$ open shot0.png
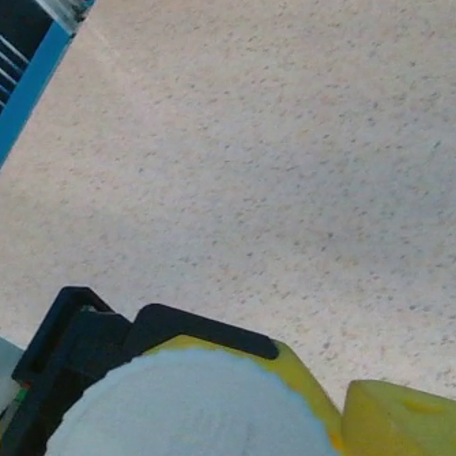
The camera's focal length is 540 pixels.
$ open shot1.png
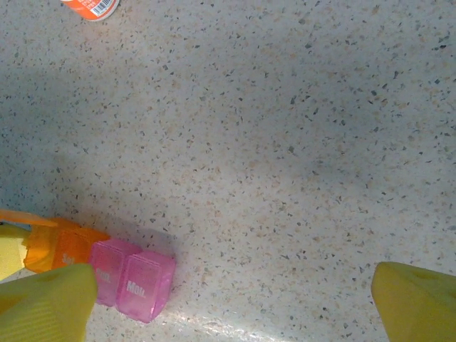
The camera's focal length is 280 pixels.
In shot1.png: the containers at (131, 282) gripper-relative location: 6 cm to the left / 7 cm down / 6 cm forward.
